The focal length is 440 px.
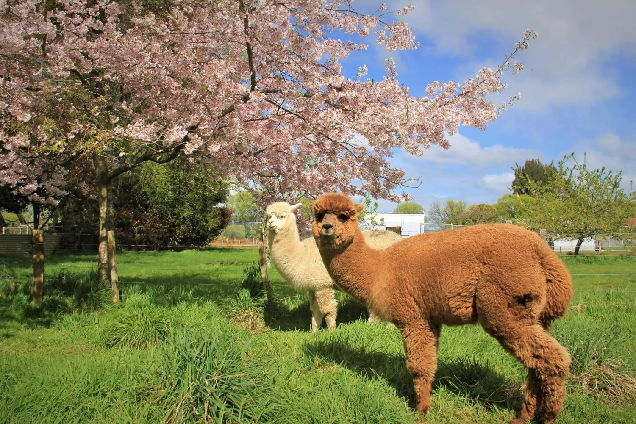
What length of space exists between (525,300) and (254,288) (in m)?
4.85

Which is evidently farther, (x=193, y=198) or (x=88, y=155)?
(x=193, y=198)

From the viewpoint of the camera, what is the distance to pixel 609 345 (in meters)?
4.52

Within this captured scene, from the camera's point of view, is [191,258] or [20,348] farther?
[191,258]

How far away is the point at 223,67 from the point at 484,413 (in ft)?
19.0

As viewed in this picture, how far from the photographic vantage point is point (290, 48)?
25.3 ft

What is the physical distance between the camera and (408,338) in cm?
379

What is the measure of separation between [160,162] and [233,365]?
5.22 meters

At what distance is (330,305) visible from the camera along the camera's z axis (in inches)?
270

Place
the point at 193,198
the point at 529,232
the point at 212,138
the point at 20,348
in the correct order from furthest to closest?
1. the point at 193,198
2. the point at 212,138
3. the point at 20,348
4. the point at 529,232

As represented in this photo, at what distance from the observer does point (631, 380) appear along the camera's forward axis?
4143 millimetres

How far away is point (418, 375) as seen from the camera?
12.3 ft

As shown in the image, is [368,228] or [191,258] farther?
[191,258]

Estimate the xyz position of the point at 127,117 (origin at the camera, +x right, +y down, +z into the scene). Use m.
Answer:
(-3.07, -1.53, 7.14)

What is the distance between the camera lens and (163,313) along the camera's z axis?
6134 mm

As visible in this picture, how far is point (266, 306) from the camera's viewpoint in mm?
7301

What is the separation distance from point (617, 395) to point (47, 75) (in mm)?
8495

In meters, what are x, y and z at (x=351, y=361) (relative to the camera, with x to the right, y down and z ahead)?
(0.39, 1.70, 5.00)

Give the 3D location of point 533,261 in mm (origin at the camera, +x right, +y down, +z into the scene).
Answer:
(1692, 393, 3417)

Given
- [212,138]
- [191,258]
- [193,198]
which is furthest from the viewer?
[193,198]

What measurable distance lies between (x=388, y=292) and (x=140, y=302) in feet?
13.6

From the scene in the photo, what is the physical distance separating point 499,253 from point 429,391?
1.34 meters

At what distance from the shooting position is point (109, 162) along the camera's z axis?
8971 millimetres
